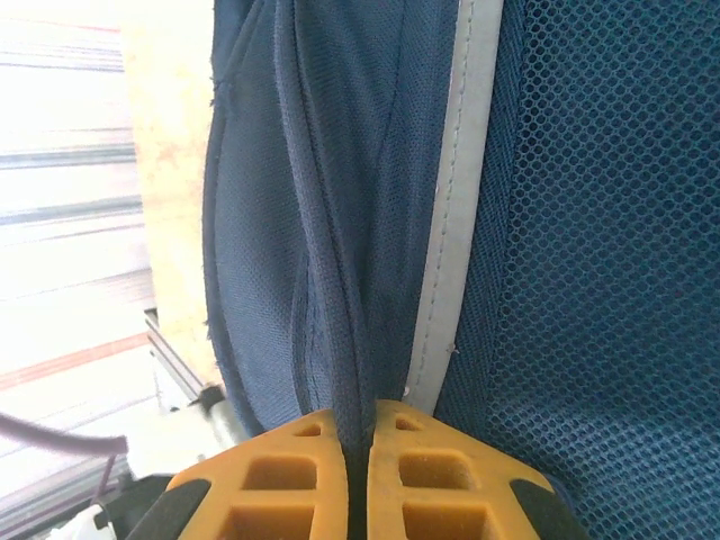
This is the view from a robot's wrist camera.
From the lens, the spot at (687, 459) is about 92 mm away.
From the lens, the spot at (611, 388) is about 100 mm away.
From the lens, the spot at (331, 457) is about 69 mm away.
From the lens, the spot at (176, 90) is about 428 mm away.
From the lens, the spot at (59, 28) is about 505 mm away.
